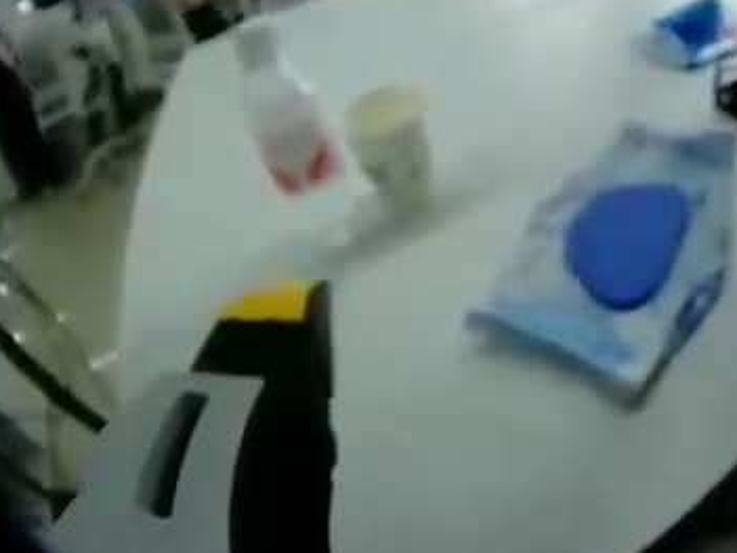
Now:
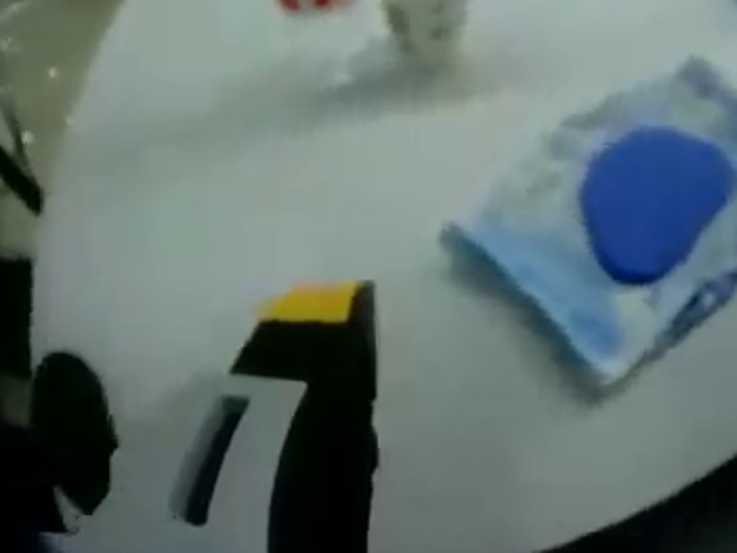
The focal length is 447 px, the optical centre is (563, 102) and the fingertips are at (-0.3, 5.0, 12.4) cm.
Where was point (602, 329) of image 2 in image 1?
[617, 348]
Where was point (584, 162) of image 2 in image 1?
[561, 233]
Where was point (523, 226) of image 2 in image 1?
[527, 294]
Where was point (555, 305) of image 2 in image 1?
[571, 342]
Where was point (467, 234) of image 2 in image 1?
[483, 314]
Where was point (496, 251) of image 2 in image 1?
[511, 318]
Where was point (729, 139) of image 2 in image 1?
[678, 172]
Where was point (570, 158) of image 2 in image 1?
[548, 234]
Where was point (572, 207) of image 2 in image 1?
[562, 268]
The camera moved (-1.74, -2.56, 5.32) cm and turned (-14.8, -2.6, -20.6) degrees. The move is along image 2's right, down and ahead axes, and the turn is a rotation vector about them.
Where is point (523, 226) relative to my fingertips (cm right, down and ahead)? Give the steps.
In image 1: (527, 294)
Lens distortion: too large to triangulate
Depth by eye ≈ 21.1 cm
Right of the camera = (x − centre x) × depth / focal length = (523 − 563) × 21.1 / 447 = -1.9 cm
Down from the camera = (y − centre y) × depth / focal length = (226 − 102) × 21.1 / 447 = 5.9 cm
From the fingertips = (right, down, depth) − fingertips = (-1.9, 5.9, 21.1) − (-0.3, 5.0, 12.4) = (-1.6, 0.9, 8.7) cm
Would closing now pinch that exact spot? no
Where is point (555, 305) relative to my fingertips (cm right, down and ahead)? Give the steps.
In image 1: (571, 342)
Lens distortion: too large to triangulate
Depth by eye ≈ 18.3 cm
Right of the camera ≈ -0.4 cm
Down from the camera ≈ 9.0 cm
From the fingertips = (right, down, depth) − fingertips = (-0.4, 9.0, 18.3) − (-0.3, 5.0, 12.4) = (-0.1, 4.0, 5.9) cm
Would closing now pinch that exact spot? no
